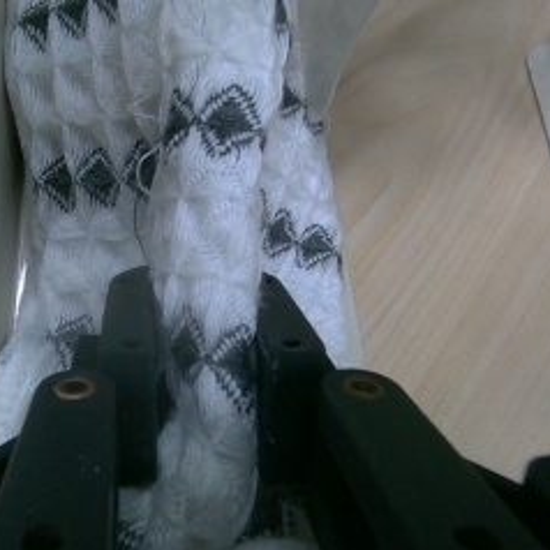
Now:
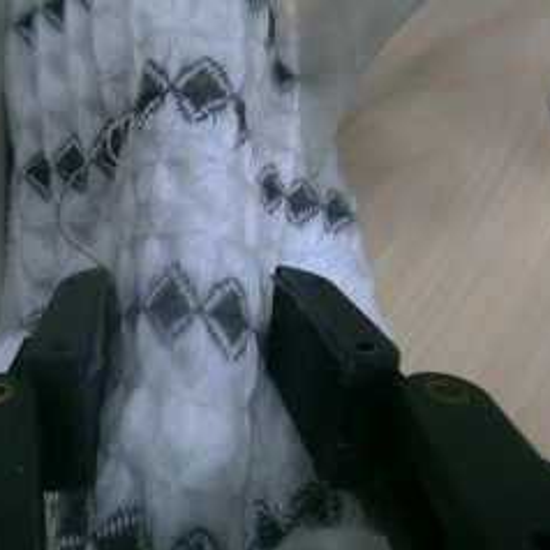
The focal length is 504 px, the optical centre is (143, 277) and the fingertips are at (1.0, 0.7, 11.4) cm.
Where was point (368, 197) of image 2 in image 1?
[361, 151]
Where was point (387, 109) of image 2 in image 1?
[379, 70]
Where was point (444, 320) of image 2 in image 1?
[435, 260]
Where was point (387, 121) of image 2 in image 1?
[379, 81]
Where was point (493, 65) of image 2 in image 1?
[475, 31]
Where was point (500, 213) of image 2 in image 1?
[483, 165]
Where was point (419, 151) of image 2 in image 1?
[409, 109]
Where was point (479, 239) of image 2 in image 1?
[465, 187]
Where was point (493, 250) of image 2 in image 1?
[478, 198]
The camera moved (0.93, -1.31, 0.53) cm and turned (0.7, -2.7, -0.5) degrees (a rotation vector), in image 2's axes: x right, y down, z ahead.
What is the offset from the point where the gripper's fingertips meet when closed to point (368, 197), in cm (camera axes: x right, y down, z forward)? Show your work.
In image 1: (361, 151)
Lens distortion: small
Without the rotation = (361, 151) rotated by (-0.7, 2.7, 0.5) degrees = (390, 157)
Parallax in y = 157 - 197 = -40 px
Pixels from centre = 157 - 277 = -120 px
Depth = (focal length × move down - pixels from centre × move ahead) / parallax = (504 × (-1.31) - (-120) × 0.53) / (-40) = (-660.24 - (-63.6)) / (-40) = -596.64 / (-40) = 14.9 cm
Right of the camera = (x - centre x) × depth / focal length = (368 - 143) × 14.9 / 504 = 6.7 cm
Down from the camera = (y - centre y) × depth / focal length = (197 - 277) × 14.9 / 504 = -2.4 cm
From the fingertips = (right, down, depth) - fingertips = (6.7, -2.4, 14.9) - (1.0, 0.7, 11.4) = (5.7, -3.1, 3.5) cm
Is that point where the fingertips would close? no
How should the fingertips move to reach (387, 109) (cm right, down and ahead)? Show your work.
In image 1: (379, 70)
Lens distortion: small
Without the rotation = (379, 70) rotated by (-0.7, 2.7, 0.5) degrees = (409, 75)
Parallax in y = 75 - 109 = -34 px
Pixels from centre = 75 - 277 = -202 px
Depth = (focal length × move down - pixels from centre × move ahead) / parallax = (504 × (-1.31) - (-202) × 0.53) / (-34) = (-660.24 - (-107.06)) / (-34) = -553.18 / (-34) = 16.3 cm
Right of the camera = (x - centre x) × depth / focal length = (387 - 143) × 16.3 / 504 = 7.9 cm
Down from the camera = (y - centre y) × depth / focal length = (109 - 277) × 16.3 / 504 = -5.4 cm
From the fingertips = (right, down, depth) - fingertips = (7.9, -5.4, 16.3) - (1.0, 0.7, 11.4) = (6.9, -6.1, 4.9) cm
Is that point where the fingertips would close? no
